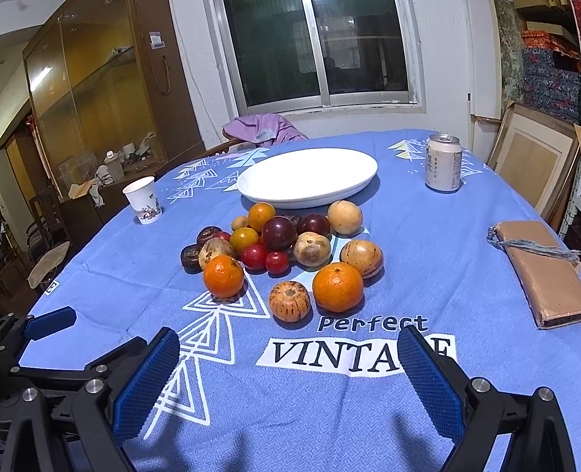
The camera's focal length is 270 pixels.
range to pixel x=441, y=165: 14.9 in.
range to pixel x=352, y=448: 5.3 in.
range to pixel x=314, y=102: 60.1 in.
